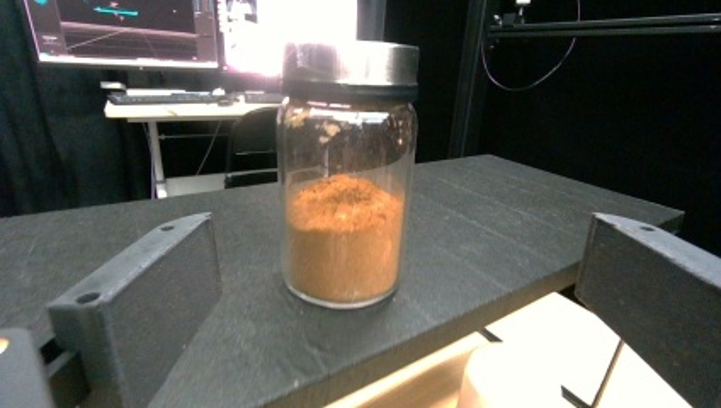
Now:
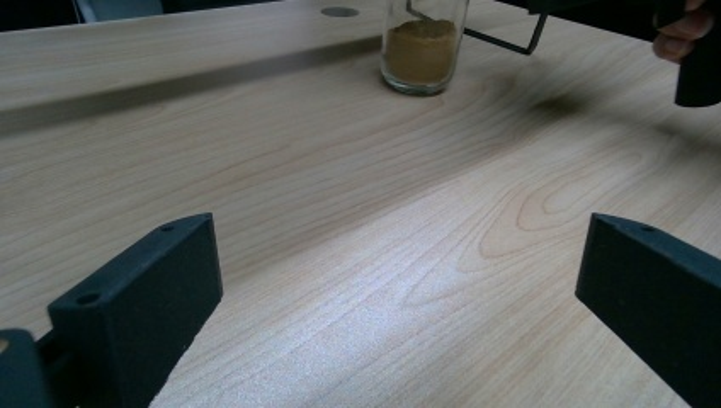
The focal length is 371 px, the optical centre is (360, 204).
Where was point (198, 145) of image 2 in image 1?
out of view
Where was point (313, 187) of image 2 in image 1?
out of view
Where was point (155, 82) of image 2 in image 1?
out of view
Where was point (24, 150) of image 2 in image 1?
out of view
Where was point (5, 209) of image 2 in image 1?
out of view
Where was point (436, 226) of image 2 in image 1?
out of view
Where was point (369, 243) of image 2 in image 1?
out of view
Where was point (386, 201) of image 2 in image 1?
out of view
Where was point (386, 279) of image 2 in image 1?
out of view
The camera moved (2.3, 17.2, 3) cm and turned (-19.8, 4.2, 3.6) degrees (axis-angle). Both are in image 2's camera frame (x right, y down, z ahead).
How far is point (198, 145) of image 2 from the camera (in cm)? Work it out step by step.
Match in image 1: out of view, so can't triangulate
Depth by eye: about 22.0 cm
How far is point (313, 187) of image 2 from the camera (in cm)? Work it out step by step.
Match in image 1: out of view, so can't triangulate
Depth by eye: about 19.6 cm
